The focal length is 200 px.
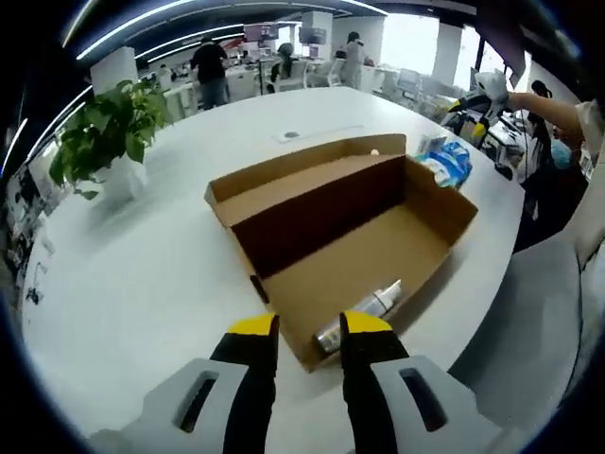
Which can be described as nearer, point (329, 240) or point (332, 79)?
point (329, 240)

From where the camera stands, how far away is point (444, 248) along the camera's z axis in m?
0.274

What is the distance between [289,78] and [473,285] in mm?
2799

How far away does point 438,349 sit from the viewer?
177 mm

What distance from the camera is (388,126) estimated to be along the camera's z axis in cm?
59.6

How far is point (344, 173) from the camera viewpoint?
0.838ft

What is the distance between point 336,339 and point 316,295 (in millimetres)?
67

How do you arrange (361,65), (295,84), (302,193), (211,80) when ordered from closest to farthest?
(302,193) < (211,80) < (295,84) < (361,65)

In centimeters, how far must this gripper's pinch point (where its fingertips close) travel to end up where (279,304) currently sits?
11.5

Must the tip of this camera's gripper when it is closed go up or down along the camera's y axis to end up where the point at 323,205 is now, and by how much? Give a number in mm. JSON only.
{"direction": "up", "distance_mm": 75}

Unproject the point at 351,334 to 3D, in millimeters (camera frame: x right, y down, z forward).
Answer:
(20, 54, 86)

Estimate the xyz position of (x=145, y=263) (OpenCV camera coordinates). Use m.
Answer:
(-0.281, 0.065, 0.250)

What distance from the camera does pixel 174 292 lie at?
8.84 inches

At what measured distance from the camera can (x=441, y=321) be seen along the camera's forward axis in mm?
201

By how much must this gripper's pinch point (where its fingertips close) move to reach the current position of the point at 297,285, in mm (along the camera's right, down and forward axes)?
(-13, 24, 117)

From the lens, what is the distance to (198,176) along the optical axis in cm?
39.7

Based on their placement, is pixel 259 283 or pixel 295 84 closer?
pixel 259 283

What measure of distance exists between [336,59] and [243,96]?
153.3 centimetres

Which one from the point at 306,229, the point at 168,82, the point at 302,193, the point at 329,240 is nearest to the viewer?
the point at 302,193

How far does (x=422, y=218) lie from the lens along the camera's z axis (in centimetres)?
31.2

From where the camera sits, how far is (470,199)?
1.186ft

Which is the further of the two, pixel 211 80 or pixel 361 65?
pixel 361 65

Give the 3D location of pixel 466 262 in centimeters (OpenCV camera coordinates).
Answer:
(26.4, 6.3, 25.6)

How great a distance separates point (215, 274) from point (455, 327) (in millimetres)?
342

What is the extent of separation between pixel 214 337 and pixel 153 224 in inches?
10.28

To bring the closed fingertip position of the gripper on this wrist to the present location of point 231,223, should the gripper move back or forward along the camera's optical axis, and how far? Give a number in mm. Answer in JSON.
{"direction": "forward", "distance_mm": 69}

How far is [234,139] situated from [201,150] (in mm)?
102
